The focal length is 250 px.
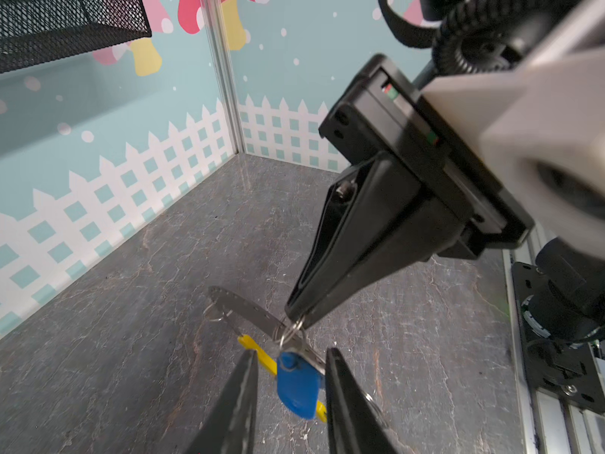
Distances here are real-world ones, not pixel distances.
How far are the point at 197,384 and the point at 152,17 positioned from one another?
2.164 ft

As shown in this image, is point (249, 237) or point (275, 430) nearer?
point (275, 430)

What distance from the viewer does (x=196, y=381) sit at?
342 millimetres

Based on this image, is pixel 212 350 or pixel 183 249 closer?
pixel 212 350

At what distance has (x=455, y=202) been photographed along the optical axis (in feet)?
0.35

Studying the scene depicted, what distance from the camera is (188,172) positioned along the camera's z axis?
2.297 ft

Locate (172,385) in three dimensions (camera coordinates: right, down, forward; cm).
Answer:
(-17.7, 19.9, 33.9)

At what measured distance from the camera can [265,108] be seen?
73.3 cm

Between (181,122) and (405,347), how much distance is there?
67.3 centimetres

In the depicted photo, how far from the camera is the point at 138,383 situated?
341mm

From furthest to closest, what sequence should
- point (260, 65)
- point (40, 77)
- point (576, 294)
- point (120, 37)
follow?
point (260, 65) → point (40, 77) → point (120, 37) → point (576, 294)

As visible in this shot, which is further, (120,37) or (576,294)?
(120,37)

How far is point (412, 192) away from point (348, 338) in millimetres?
319

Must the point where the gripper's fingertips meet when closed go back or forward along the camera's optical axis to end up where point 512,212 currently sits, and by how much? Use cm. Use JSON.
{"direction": "forward", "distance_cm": 2.0}

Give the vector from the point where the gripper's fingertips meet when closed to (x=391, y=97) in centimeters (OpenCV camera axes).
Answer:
(4.2, -9.8, 0.8)

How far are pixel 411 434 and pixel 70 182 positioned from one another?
0.66m

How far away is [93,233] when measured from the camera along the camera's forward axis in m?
0.51

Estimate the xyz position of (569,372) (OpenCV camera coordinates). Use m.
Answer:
(0.321, 0.164, 0.329)

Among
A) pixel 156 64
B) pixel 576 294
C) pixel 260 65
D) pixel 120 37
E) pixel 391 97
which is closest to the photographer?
pixel 391 97

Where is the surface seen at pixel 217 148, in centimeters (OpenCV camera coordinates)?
(-26.7, -23.3, 77.8)

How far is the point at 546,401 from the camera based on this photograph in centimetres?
32.2

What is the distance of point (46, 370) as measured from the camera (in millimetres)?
354

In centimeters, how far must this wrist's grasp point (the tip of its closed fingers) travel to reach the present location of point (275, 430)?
27.4

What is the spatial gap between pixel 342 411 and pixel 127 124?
0.65 m

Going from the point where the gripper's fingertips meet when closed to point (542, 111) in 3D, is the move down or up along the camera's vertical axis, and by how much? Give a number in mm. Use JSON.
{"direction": "up", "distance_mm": 69}

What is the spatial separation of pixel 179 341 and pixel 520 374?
0.47 metres

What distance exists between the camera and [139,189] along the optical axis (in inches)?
22.87
